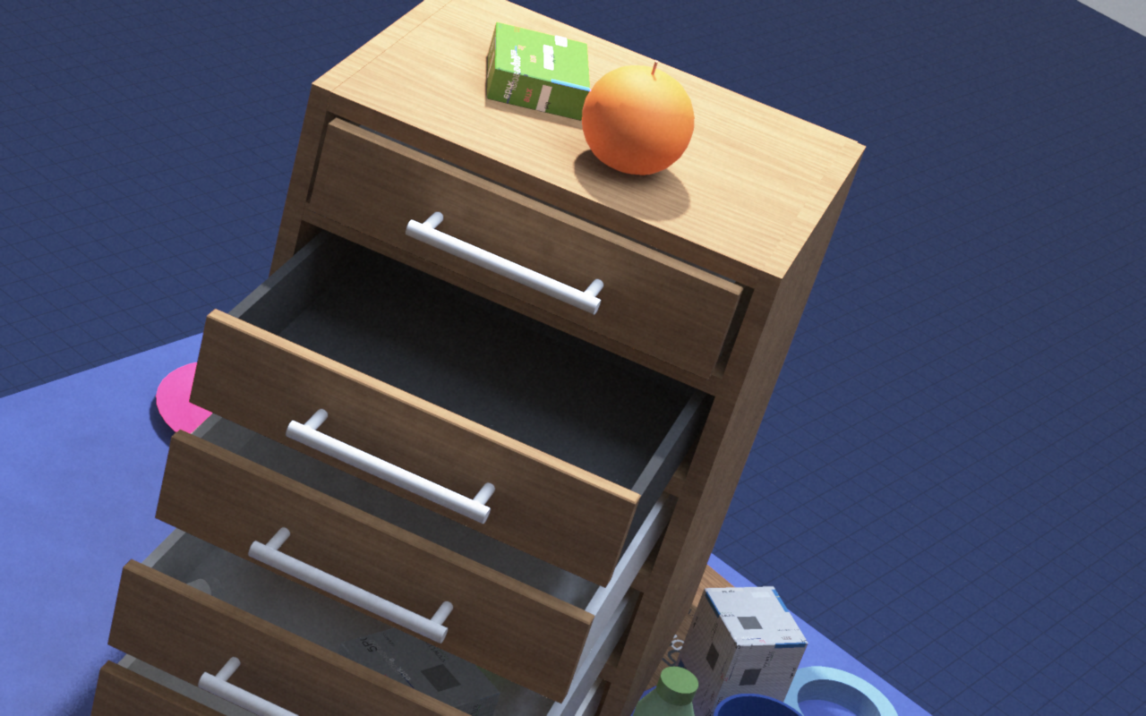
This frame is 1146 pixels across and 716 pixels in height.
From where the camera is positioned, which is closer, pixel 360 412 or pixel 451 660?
pixel 360 412

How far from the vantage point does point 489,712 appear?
1.583 metres

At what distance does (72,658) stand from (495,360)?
40.4 centimetres

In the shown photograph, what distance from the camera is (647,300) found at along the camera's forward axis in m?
1.520

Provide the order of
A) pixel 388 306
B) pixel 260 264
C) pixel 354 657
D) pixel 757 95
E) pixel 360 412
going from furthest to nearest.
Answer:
pixel 757 95 → pixel 260 264 → pixel 388 306 → pixel 354 657 → pixel 360 412

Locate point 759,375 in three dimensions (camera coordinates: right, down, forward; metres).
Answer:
(0.141, 0.013, 1.642)

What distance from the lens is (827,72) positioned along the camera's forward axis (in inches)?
212.41

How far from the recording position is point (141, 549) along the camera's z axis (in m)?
1.819

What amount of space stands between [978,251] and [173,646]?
11.389 feet

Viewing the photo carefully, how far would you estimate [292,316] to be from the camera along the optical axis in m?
1.615

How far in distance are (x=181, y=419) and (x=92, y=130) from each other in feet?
7.660

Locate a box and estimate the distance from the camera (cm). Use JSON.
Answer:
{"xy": [740, 646], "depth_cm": 172.2}

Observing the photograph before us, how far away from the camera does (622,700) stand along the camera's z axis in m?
1.693

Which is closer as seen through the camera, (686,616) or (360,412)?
(360,412)

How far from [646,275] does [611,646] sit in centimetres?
32.3

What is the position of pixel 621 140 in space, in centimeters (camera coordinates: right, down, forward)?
(3.4, -15.2, 152.1)

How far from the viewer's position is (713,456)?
1.570 metres

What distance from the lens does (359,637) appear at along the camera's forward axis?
5.202 feet
